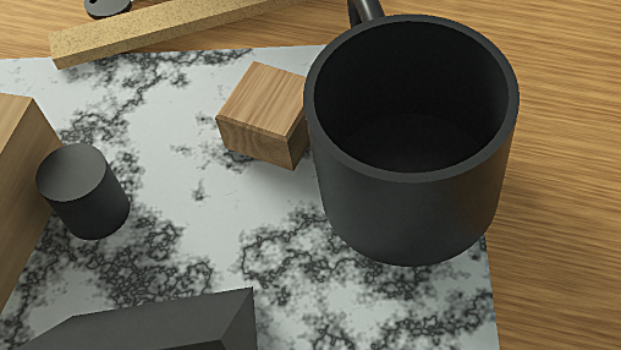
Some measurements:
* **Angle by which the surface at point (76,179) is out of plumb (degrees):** 90°
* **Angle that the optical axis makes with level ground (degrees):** 56°
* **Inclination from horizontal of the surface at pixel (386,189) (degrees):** 90°
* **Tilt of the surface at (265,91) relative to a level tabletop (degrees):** 0°
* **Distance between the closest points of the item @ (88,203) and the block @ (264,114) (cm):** 4.6 centimetres
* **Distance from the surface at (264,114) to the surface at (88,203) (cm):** 7.8 centimetres
